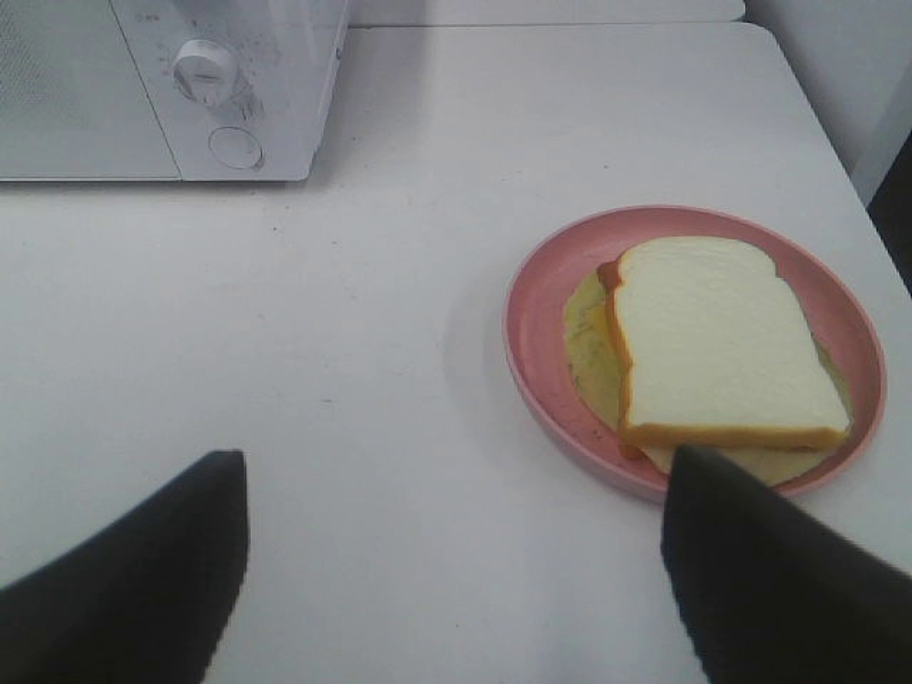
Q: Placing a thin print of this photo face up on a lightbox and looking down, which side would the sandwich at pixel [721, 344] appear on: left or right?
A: right
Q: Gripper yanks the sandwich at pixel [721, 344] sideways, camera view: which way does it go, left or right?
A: left
